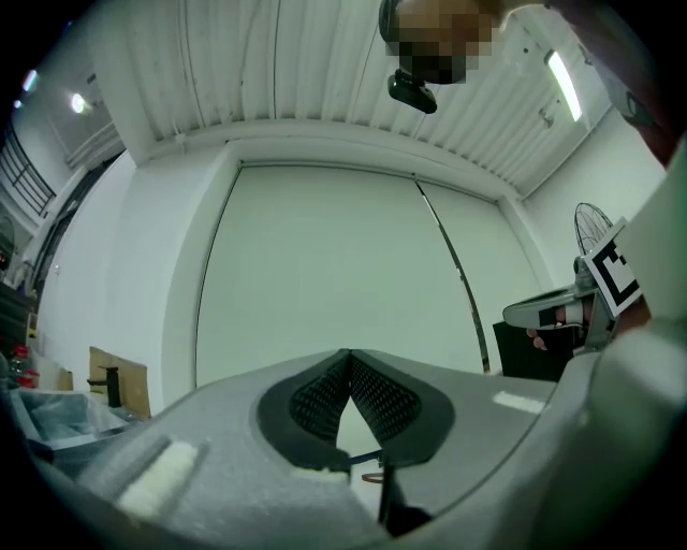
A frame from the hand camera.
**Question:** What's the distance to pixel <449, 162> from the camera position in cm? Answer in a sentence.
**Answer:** Pixel <449, 162> is at a depth of 146.3cm.

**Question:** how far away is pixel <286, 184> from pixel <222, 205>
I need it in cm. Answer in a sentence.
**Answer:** The straight-line distance between pixel <222, 205> and pixel <286, 184> is 48.5cm.

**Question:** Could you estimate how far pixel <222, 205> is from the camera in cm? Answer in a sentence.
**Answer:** In this image, the depth of pixel <222, 205> is roughly 92.0cm.

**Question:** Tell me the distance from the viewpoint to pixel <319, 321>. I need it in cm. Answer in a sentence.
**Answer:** The depth of pixel <319, 321> is 76.7cm.

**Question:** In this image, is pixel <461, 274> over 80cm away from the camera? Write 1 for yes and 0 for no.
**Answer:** 1

